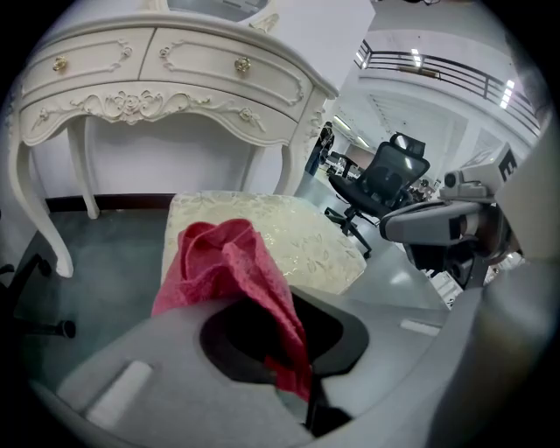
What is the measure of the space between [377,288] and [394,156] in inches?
47.92

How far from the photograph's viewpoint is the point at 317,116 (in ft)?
1.111

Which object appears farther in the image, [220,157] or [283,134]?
[220,157]

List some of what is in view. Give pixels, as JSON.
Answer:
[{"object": "ornate white dressing table", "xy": [166, 82]}]

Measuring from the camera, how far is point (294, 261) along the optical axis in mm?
170

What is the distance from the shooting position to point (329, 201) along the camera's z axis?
2024 mm

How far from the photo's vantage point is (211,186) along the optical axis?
75.8cm

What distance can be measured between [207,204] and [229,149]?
631mm

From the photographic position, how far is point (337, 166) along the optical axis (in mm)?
5761

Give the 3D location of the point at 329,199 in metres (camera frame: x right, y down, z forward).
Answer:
(0.836, -0.327, 2.126)

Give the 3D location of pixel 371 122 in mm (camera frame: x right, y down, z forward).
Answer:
(3297, -3477, 3530)

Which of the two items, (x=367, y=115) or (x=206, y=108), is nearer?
(x=206, y=108)

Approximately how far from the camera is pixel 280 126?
30.7 cm

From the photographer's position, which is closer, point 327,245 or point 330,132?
point 327,245

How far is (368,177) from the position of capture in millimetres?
1155

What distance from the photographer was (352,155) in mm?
5456

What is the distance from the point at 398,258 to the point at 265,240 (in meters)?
2.019

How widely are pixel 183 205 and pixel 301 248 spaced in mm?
191
